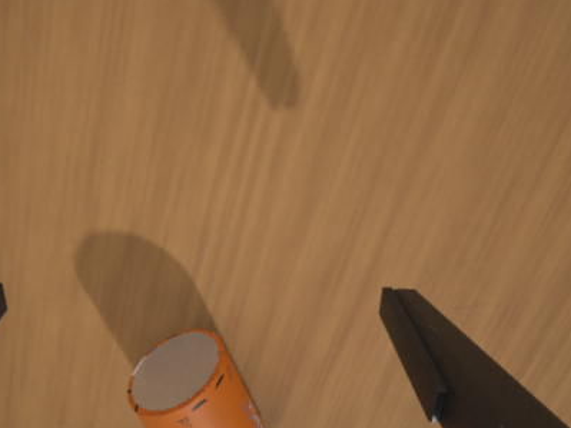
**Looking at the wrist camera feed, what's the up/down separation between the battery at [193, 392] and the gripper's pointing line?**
Nudge it 37 millimetres down.

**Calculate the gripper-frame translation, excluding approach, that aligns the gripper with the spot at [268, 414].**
Move 23 millimetres to the right and 79 millimetres down to align with the spot at [268, 414].

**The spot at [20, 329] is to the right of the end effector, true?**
Nope

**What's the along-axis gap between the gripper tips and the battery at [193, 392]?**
Approximately 5 millimetres.

